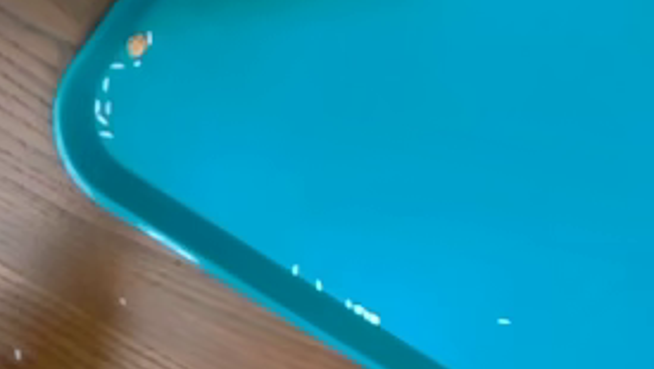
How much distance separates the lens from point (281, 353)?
16.04 inches

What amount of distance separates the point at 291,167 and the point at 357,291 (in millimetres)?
77

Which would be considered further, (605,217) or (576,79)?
(605,217)

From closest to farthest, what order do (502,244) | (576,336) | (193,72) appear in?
(193,72)
(502,244)
(576,336)

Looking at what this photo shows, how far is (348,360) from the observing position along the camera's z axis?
41.4 centimetres

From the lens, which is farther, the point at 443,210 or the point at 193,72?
the point at 443,210

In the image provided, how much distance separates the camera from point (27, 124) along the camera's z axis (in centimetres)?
33.6

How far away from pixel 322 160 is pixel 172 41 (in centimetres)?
8.7

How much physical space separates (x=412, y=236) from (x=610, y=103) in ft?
0.372

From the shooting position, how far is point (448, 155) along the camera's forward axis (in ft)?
1.197

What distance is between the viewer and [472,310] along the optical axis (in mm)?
407

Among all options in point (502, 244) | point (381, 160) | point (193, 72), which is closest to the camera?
point (193, 72)

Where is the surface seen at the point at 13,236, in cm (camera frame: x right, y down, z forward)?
(-14.4, 2.3, 35.9)

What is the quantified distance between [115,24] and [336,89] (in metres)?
0.099

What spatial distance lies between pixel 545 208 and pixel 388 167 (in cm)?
8.4

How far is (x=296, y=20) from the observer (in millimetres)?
326

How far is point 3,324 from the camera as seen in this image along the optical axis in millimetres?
380

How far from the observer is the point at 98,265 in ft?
1.217

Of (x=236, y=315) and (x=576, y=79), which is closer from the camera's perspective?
(x=576, y=79)

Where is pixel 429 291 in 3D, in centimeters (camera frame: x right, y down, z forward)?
(5.1, 5.3, 39.9)

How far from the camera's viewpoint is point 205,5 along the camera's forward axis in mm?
319

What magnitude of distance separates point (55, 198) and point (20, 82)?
0.187ft

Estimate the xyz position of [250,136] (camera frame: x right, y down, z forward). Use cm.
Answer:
(-3.4, -2.2, 34.8)
